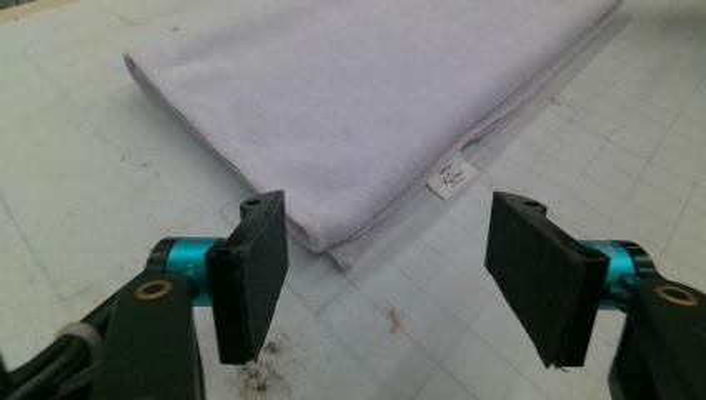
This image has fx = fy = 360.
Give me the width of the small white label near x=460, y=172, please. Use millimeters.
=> ~16 millimeters.
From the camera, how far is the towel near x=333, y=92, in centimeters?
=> ~23.0 centimeters.
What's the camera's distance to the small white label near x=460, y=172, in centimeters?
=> ~19.9 centimeters.
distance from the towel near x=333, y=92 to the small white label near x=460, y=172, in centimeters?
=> ~9.4 centimeters.
